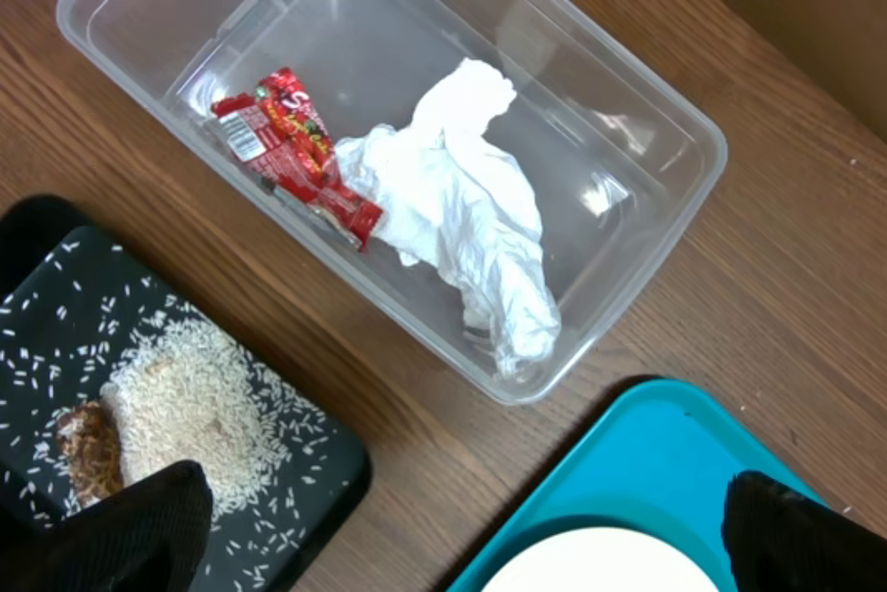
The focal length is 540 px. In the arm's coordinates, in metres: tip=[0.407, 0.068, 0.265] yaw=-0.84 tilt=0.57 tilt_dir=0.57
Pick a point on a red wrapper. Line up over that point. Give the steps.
Red wrapper: at (278, 138)
Spot straight below the gripper: (427, 395)
Error right in the picture ≈ -0.100 m
Error up in the picture ≈ 0.165 m
Picture right, in the arm's axes = (cos(yaw), sin(yaw)) = (cos(-0.84), sin(-0.84)) = (0.667, -0.745)
Picture up, in the arm's axes = (-sin(yaw), cos(yaw)) = (0.745, 0.667)
Move = error right × picture right + error up × picture up = -0.100 × (0.667, -0.745) + 0.165 × (0.745, 0.667) = (0.056, 0.185) m
Goal = tip + move = (0.407, 0.068) + (0.056, 0.185) = (0.463, 0.253) m
Distance to move = √(0.056² + 0.185²) = 0.193 m
Lined up before moving (within 0.02 m)? 0.193 ≥ 0.02, so no
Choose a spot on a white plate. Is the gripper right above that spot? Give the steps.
White plate: at (592, 562)
Spot straight below the gripper: (427, 395)
Error right in the picture ≈ 0.110 m
Error up in the picture ≈ -0.111 m
Picture right, in the arm's axes = (cos(yaw), sin(yaw)) = (cos(-0.84), sin(-0.84)) = (0.667, -0.745)
Picture up, in the arm's axes = (-sin(yaw), cos(yaw)) = (0.745, 0.667)
Move = error right × picture right + error up × picture up = 0.110 × (0.667, -0.745) + (-0.111) × (0.745, 0.667) = (-0.009, -0.156) m
Goal = tip + move = (0.407, 0.068) + (-0.009, -0.156) = (0.398, -0.088) m
Distance to move = √((-0.009)² + (-0.156)²) = 0.156 m
Lined up (within 0.02 m)? 0.156 ≥ 0.02, so no
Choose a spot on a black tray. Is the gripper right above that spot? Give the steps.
Black tray: at (24, 306)
Spot straight below the gripper: (427, 395)
Error right in the picture ≈ -0.262 m
Error up in the picture ≈ 0.055 m
Picture right, in the arm's axes = (cos(yaw), sin(yaw)) = (cos(-0.84), sin(-0.84)) = (0.667, -0.745)
Picture up, in the arm's axes = (-sin(yaw), cos(yaw)) = (0.745, 0.667)
Move = error right × picture right + error up × picture up = -0.262 × (0.667, -0.745) + 0.055 × (0.745, 0.667) = (-0.134, 0.232) m
Goal = tip + move = (0.407, 0.068) + (-0.134, 0.232) = (0.273, 0.300) m
Distance to move = √((-0.134)² + 0.232²) = 0.268 m
Lined up (within 0.02 m)? 0.268 ≥ 0.02, so no
